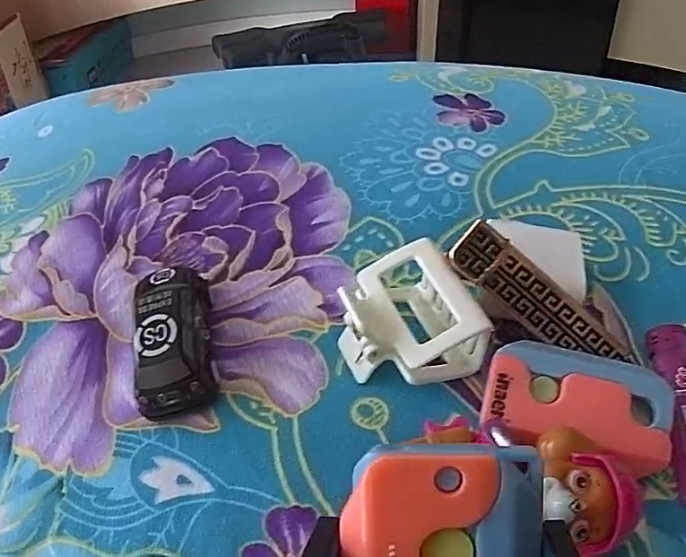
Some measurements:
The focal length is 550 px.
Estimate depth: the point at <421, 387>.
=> 0.204 m
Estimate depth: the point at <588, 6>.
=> 1.054 m
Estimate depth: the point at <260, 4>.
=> 1.461 m
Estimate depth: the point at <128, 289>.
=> 0.253 m
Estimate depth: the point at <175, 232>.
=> 0.280 m
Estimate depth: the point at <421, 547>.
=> 0.089 m
